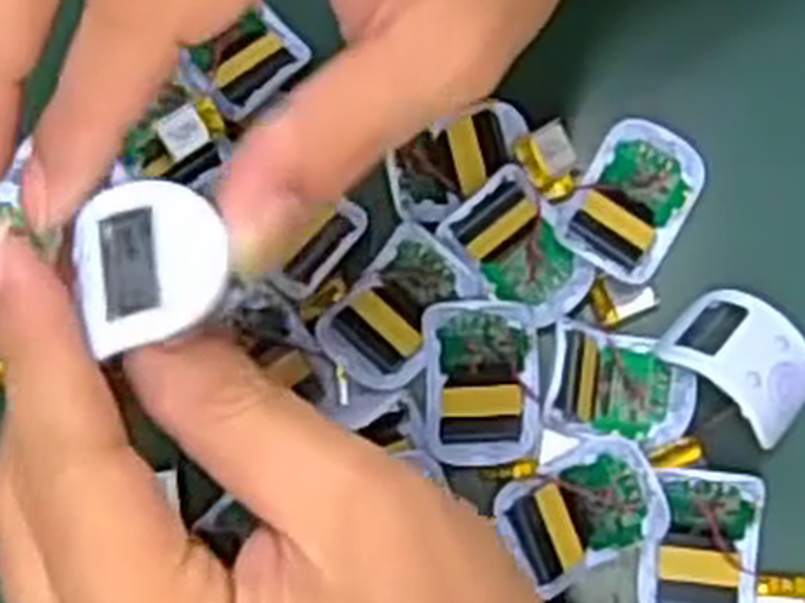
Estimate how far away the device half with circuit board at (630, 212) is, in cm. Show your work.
Edges: (678, 135), (589, 262)
Actual size ≈ 4.3 cm
Apparent size = √((678 - 589)² + (262 - 135)²) = 155 px
Focal length ≈ 1360 px
Distance = focal length · actual size / apparent size = 1360 · 4.3 / 155 = 37.7 cm
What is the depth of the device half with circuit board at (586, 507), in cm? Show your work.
Edges: (511, 552), (652, 468)
Actual size ≈ 4.2 cm
Apparent size = √((652 - 511)² + (552 - 468)²) = 164 px
Distance = focal length · actual size / apparent size = 1360 · 4.2 / 164 = 34.8 cm
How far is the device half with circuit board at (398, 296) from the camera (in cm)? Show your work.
Edges: (449, 249), (347, 371)
Actual size ≈ 4.3 cm
Apparent size = √((449 - 347)² + (371 - 249)²) = 159 px
Distance = focal length · actual size / apparent size = 1360 · 4.3 / 159 = 36.8 cm
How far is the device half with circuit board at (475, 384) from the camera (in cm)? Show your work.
Edges: (482, 302), (482, 468)
Actual size ≈ 4.4 cm
Apparent size = 468 - 302 = 166 px
Distance = focal length · actual size / apparent size = 1360 · 4.4 / 166 = 36.0 cm
